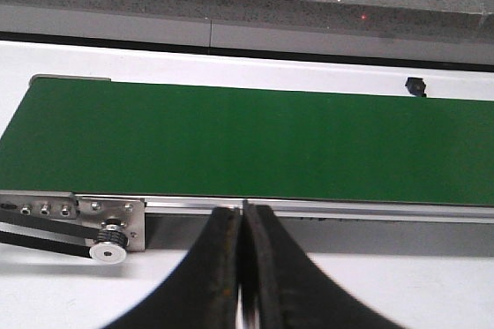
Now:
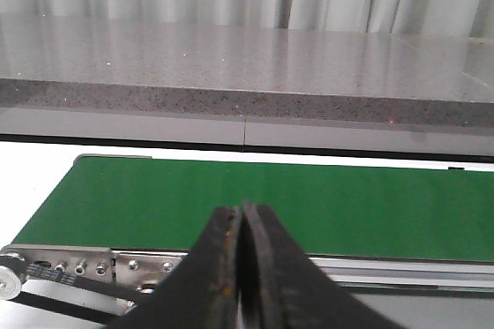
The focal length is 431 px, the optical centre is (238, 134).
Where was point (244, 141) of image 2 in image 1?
[210, 43]
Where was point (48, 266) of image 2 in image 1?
[14, 208]
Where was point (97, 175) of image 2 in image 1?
[55, 101]
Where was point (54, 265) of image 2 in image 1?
[19, 207]
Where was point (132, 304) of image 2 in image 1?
[100, 242]
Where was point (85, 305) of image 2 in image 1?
[53, 239]
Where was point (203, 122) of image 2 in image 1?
[166, 23]
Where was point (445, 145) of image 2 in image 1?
[410, 52]
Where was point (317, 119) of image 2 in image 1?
[285, 24]
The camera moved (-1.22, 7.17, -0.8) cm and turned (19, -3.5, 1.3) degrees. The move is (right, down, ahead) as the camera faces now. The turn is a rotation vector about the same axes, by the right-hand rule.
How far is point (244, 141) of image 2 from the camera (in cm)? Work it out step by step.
Match in image 1: (210, 43)
Lens distortion: small
Corrected for the turn = (210, 43) rotated by (-19, 3.5, -1.3) degrees = (236, 188)
Parallax in y = 188 - 141 = 47 px
Pixels from centre = 188 - 134 = 54 px
Depth = (focal length · move down - pixels from centre · move ahead) / parallax = (431 · 7.17 - 54 · (-0.8)) / 47 = (3090.27 - (-43.2)) / 47 = 3133.47 / 47 = 66.7 cm
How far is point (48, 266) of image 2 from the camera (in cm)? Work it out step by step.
Match in image 1: (14, 208)
Lens distortion: small
Corrected for the turn = (14, 208) rotated by (-19, 3.5, -1.3) degrees = (25, 371)
Parallax in y = 371 - 266 = 105 px
Pixels from centre = 371 - 134 = 237 px
Depth = (focal length · move down - pixels from centre · move ahead) / parallax = (431 · 7.17 - 237 · (-0.8)) / 105 = (3090.27 - (-189.6)) / 105 = 3279.87 / 105 = 31.2 cm
